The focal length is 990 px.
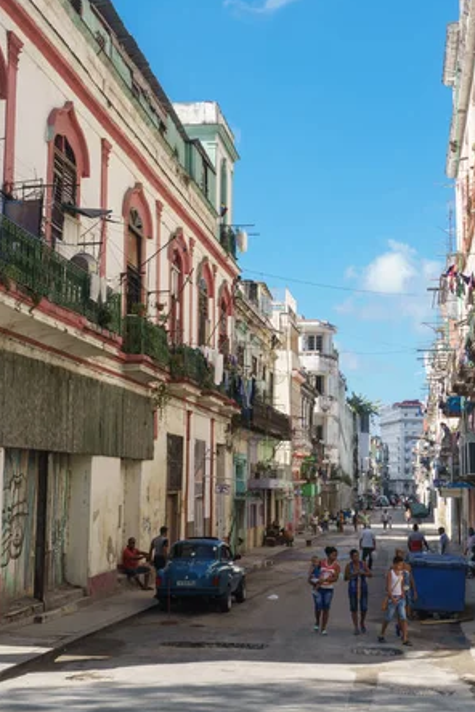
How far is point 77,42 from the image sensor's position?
62.3ft

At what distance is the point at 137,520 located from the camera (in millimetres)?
23574

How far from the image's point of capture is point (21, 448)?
1600 centimetres

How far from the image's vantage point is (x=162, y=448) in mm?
25884

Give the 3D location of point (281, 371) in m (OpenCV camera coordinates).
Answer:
(2.42, 0.83, 54.10)

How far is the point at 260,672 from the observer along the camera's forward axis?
12428 mm

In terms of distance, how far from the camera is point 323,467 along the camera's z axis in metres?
72.9

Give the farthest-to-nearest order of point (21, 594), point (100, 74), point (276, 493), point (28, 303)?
point (276, 493) > point (100, 74) > point (21, 594) > point (28, 303)

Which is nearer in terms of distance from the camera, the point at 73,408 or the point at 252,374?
the point at 73,408

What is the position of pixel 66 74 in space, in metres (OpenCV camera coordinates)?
(-3.20, -5.27, 18.53)

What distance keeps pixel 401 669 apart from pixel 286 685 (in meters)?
2.35

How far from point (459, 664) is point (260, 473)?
29.5 m

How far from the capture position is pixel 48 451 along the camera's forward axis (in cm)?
1774

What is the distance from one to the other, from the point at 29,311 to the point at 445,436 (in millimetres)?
40898

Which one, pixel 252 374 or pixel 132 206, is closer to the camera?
pixel 132 206

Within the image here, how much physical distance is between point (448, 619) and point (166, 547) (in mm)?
7191

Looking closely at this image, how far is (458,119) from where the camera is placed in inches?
1356

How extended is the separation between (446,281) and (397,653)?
28.9 m

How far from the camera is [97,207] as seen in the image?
2045 centimetres

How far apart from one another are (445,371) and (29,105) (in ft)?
115

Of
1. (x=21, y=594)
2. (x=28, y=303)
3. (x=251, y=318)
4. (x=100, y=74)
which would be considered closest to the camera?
(x=28, y=303)

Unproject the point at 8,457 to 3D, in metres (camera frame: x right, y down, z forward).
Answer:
(-3.80, 1.69, 16.52)

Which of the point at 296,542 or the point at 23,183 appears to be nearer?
the point at 23,183
